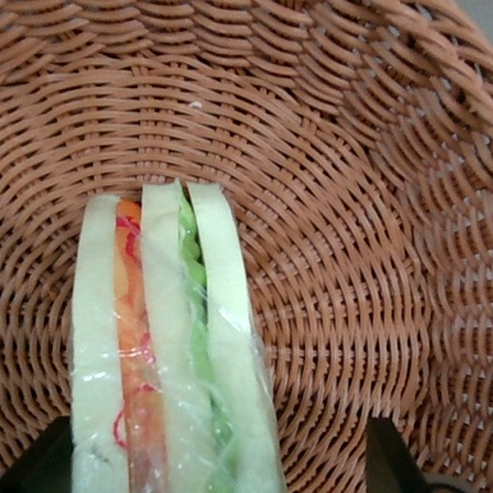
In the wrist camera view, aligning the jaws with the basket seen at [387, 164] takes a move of 5.7 cm to the right and 8.7 cm up.
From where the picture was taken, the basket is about 18.2 cm away.
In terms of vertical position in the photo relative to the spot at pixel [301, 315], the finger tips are further down.
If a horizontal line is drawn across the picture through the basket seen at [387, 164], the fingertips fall below it.
